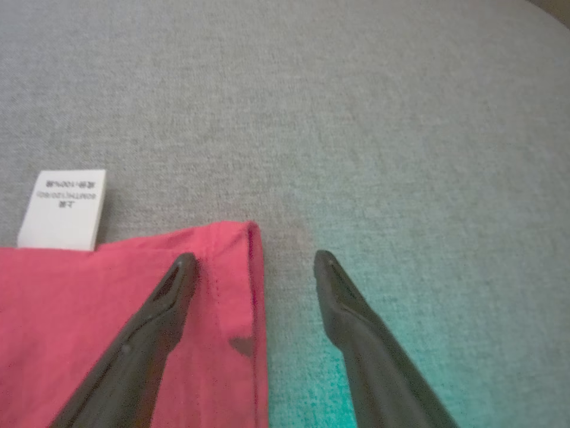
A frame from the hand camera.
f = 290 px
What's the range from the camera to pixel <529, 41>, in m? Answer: About 0.217 m
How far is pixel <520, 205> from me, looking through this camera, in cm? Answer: About 14.0 cm
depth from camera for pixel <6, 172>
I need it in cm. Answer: About 10.7 cm
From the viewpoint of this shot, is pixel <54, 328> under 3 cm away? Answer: No
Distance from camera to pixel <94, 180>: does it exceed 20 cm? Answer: No
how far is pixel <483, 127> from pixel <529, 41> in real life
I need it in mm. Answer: About 115 mm
